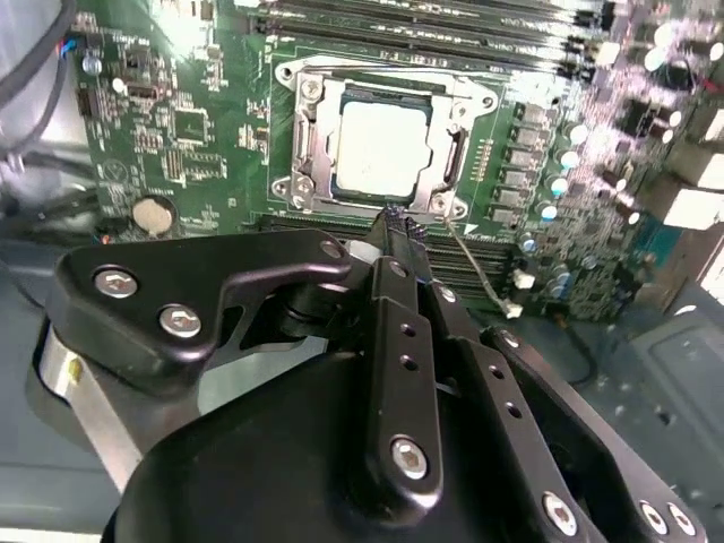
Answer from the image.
Comparing the surface at x=302, y=451 with the surface at x=529, y=399, the nearer to the camera is the surface at x=302, y=451.
Comparing the surface at x=88, y=497 with the surface at x=533, y=484, the nearer to the camera is the surface at x=533, y=484.
Comparing the surface at x=252, y=408 with the surface at x=563, y=268, the nearer to the camera is the surface at x=252, y=408.
